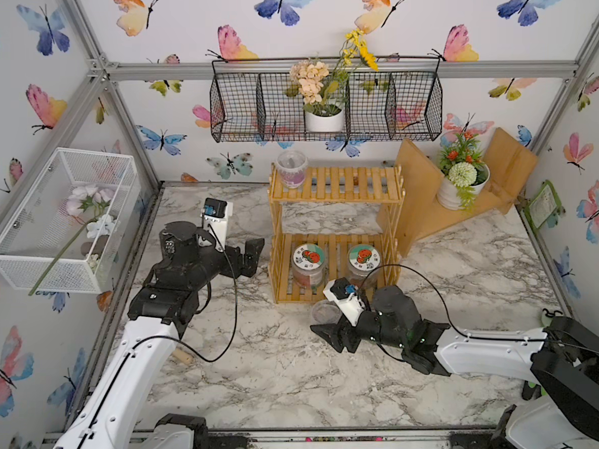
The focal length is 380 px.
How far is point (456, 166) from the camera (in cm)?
95.5
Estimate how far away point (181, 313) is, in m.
0.553
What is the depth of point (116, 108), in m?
1.019
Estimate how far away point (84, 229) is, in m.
0.692
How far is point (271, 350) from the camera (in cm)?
89.5
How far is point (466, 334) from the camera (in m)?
0.607
